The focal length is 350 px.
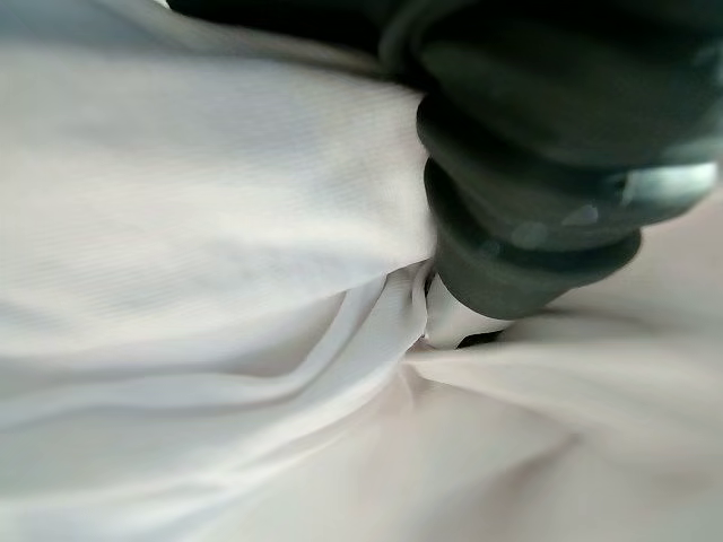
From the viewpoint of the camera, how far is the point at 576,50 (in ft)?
0.265

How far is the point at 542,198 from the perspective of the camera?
0.105 m

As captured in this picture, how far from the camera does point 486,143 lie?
4.06 inches

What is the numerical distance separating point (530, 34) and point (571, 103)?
0.062 ft

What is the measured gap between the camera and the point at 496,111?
0.098 metres

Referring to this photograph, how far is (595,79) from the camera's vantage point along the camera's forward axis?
8.3 centimetres

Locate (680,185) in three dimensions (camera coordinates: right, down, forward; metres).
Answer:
(0.086, -0.029, 0.098)

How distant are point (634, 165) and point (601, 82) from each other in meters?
0.028

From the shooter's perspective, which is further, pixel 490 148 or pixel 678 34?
pixel 490 148

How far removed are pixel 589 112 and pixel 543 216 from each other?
3.0 cm

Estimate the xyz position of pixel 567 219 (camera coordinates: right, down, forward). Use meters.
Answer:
(0.060, -0.022, 0.109)

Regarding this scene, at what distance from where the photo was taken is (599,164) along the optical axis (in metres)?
0.099

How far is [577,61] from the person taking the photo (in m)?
0.082

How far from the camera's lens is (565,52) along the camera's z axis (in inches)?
3.25

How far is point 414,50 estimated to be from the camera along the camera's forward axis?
0.096 m

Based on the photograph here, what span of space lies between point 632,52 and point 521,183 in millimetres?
37

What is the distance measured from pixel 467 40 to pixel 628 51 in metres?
0.036

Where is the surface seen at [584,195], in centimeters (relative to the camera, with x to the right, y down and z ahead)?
(6.2, -2.8, 10.4)

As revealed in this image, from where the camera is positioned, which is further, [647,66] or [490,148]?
[490,148]
